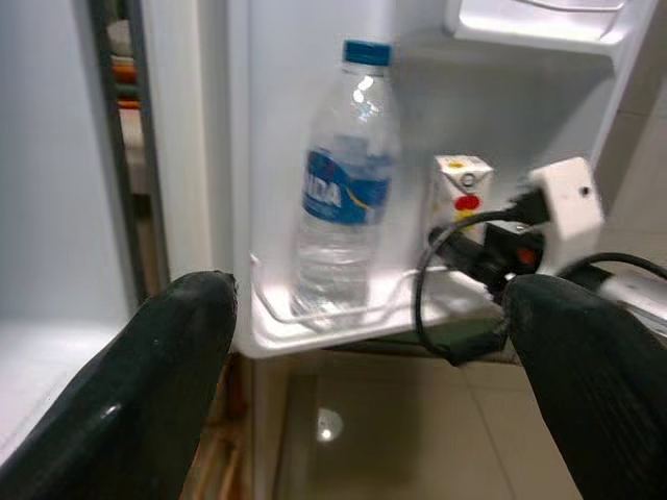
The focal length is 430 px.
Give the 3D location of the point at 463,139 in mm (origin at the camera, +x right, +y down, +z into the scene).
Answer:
(102, -91, 345)

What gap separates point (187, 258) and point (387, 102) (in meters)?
0.183

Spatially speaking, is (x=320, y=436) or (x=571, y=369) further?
(x=320, y=436)

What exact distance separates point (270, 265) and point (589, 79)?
29.6cm

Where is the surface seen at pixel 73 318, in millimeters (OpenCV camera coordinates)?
(-219, 55, 347)

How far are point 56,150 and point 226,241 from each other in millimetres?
131

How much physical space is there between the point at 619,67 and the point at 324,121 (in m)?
0.240

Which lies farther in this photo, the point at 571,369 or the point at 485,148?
the point at 485,148

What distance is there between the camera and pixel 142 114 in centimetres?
27.9

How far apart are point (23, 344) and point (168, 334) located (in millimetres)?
350

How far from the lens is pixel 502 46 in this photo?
0.309 metres

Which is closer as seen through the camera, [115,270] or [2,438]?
[2,438]

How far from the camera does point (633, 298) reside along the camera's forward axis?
25.7cm

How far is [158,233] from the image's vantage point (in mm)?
319

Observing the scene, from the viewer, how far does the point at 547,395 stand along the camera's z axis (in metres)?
0.082

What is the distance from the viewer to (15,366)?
313 mm

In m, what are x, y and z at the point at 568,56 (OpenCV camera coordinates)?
(0.178, -0.150, 0.325)

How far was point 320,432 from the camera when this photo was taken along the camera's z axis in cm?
102.6

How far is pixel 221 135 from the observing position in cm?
26.4

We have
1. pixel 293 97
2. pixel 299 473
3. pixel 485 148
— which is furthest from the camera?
pixel 299 473

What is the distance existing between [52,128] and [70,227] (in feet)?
0.238

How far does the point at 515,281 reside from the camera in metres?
0.099

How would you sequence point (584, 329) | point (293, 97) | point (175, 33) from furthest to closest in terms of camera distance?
1. point (293, 97)
2. point (175, 33)
3. point (584, 329)
